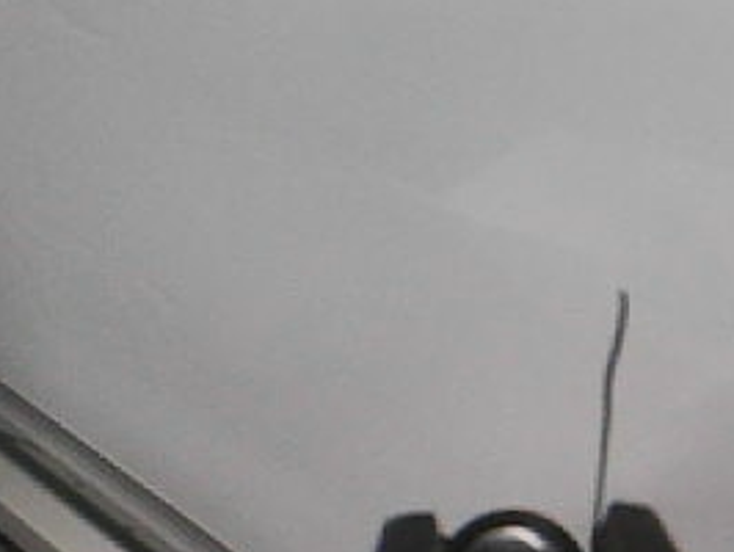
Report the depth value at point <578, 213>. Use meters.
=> 0.232 m
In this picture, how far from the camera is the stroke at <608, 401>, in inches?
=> 9.8 in
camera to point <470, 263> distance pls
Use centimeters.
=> 25.9 cm
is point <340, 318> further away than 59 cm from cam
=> No
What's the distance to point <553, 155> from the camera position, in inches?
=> 9.1 in
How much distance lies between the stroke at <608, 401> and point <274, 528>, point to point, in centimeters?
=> 13.3 cm
